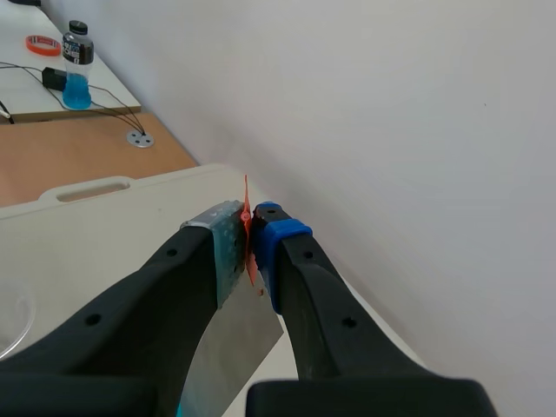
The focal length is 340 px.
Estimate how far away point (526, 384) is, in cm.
57.4
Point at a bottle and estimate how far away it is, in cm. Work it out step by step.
Location: (78, 45)
Edge pixels: (78, 21), (78, 109)
Size in the image = 109 − 21 = 88 px
True size ≈ 22.2 cm
Depth = focal length × true size ÷ size in the image = 340 × 22.2 ÷ 88 = 85.8 cm
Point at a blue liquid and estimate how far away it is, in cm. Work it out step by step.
Location: (76, 95)
Edge pixels: (76, 74), (76, 109)
Size in the image = 109 − 74 = 35 px
True size ≈ 9.0 cm
Depth = focal length × true size ÷ size in the image = 340 × 9.0 ÷ 35 = 87.4 cm
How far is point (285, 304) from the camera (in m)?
0.097
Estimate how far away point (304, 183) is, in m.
0.756
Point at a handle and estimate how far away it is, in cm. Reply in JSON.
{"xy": [70, 193], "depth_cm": 49.0}
